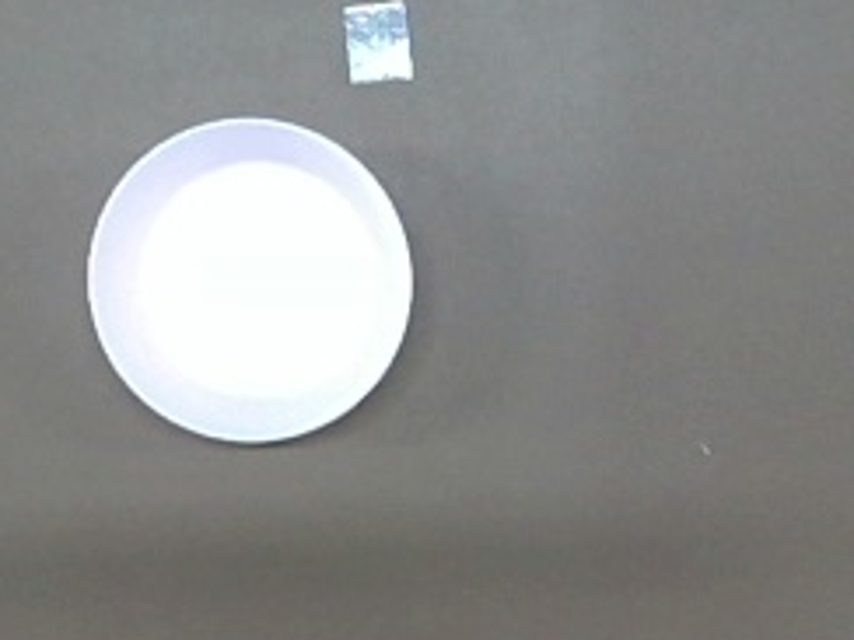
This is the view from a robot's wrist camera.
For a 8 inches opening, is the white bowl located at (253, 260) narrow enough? yes
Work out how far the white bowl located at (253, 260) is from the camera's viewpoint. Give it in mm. 540
